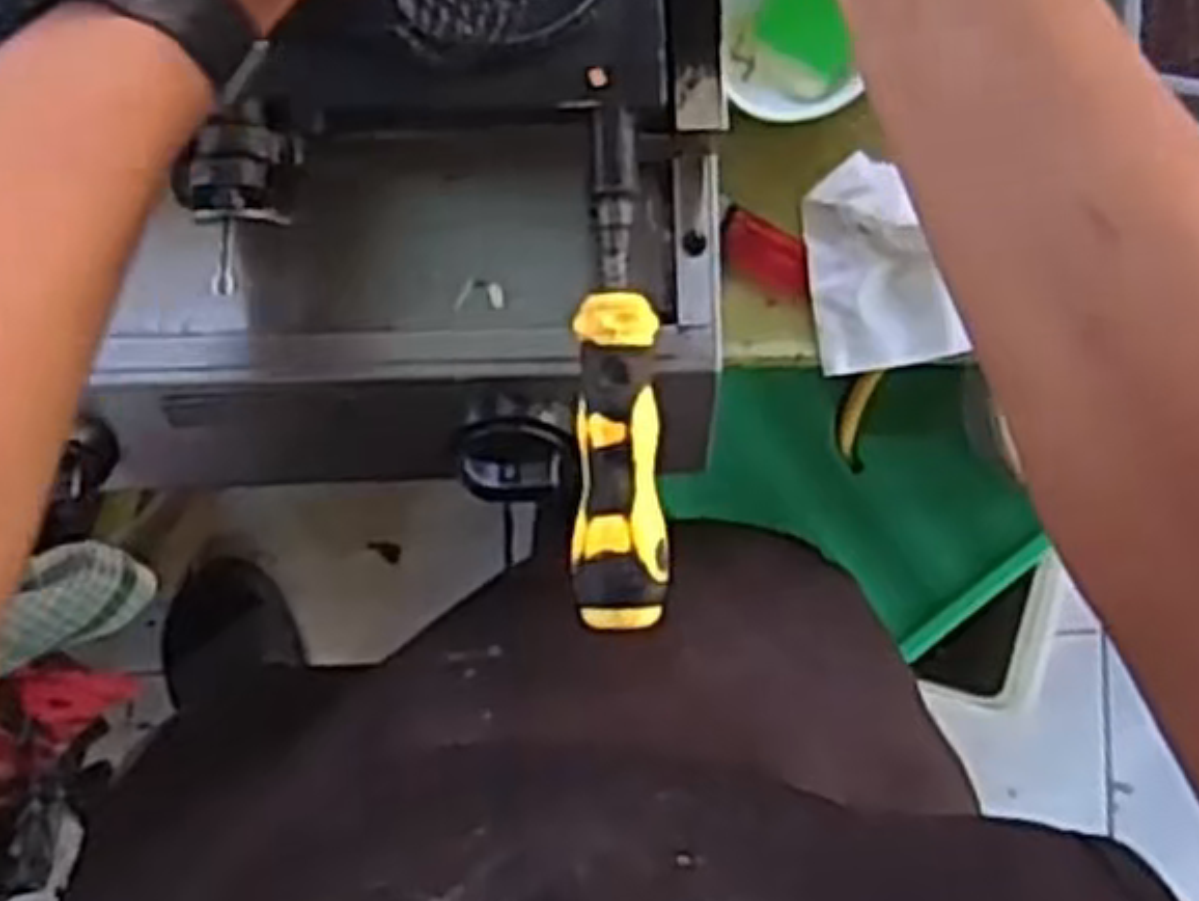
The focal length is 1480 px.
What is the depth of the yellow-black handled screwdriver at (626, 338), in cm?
54.8
